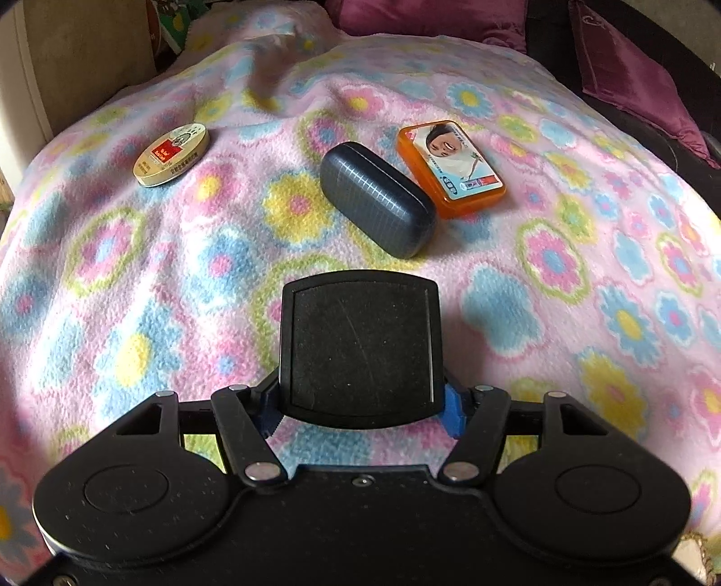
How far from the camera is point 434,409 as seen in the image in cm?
11.8

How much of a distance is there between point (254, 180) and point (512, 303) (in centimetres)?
19.5

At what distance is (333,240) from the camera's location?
0.706 ft

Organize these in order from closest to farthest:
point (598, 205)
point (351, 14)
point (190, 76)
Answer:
point (598, 205)
point (190, 76)
point (351, 14)

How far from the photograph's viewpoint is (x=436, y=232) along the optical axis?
230 mm

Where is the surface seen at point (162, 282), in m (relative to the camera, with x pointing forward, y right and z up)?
(0.176, -0.120, 0.007)

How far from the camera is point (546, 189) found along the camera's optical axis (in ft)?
0.871

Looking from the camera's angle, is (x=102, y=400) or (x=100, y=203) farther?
(x=100, y=203)

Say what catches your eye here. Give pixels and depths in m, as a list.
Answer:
- orange box (450, 166): 0.231 m
- flat black square case (360, 347): 0.123 m
- flowered blanket (134, 280): 0.179 m
- dark oval case (377, 198): 0.190 m

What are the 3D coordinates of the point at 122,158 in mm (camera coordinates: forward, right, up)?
(227, -218, 122)

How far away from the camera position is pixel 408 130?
24.6 centimetres

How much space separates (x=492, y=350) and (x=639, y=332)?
14.3 centimetres

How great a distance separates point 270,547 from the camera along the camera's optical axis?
0.134 feet

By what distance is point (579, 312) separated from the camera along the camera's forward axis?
0.659 feet

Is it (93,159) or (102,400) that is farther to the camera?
(93,159)

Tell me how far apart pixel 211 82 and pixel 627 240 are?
1.591ft

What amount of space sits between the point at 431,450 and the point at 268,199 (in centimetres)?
18.4

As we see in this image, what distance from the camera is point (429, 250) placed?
0.222 metres
